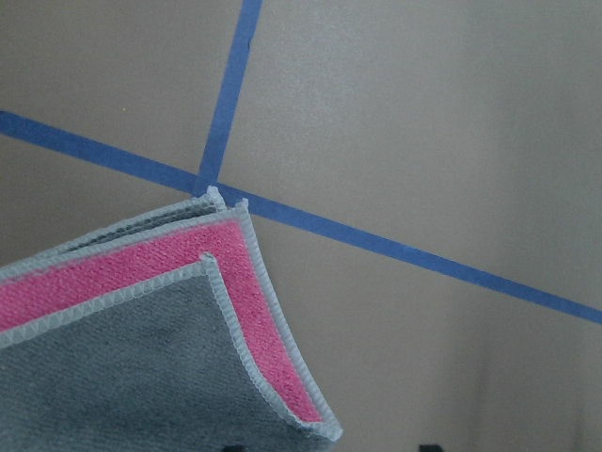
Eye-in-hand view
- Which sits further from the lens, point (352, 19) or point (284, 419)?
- Point (352, 19)
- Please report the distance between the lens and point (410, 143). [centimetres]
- Approx. 27.7 centimetres
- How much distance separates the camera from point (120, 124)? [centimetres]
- Approx. 20.7 centimetres
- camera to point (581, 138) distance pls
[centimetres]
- Approx. 34.7 centimetres
